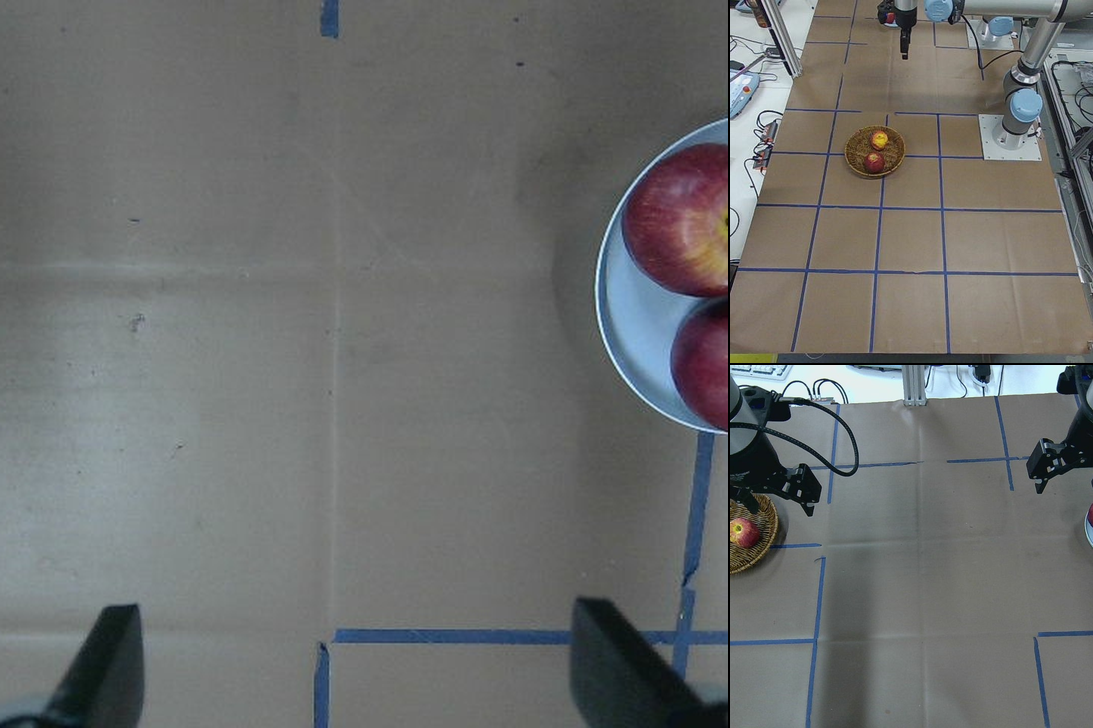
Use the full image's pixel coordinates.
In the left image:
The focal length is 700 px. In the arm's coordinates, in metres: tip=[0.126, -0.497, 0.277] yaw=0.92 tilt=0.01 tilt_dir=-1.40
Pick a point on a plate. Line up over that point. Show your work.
Plate: at (614, 326)
Going straight down, the gripper lands at: (327, 410)
Offset right in the image ≈ 0.167 m
Offset up in the image ≈ 0.048 m
Image right, in the arm's axes = (cos(yaw), sin(yaw)) = (cos(0.92), sin(0.92)) = (0.606, 0.796)
Image up, in the arm's axes = (-sin(yaw), cos(yaw)) = (-0.796, 0.606)
Move = offset right · image right + offset up · image up = 0.167 · (0.606, 0.796) + 0.048 · (-0.796, 0.606) = (0.063, 0.162) m
New position = tip + move = (0.126, -0.497) + (0.063, 0.162) = (0.189, -0.335) m
Length of the move = √(0.063² + 0.162²) = 0.174 m
Lined up to begin with (within 0.02 m)? 0.174 ≥ 0.02, so no
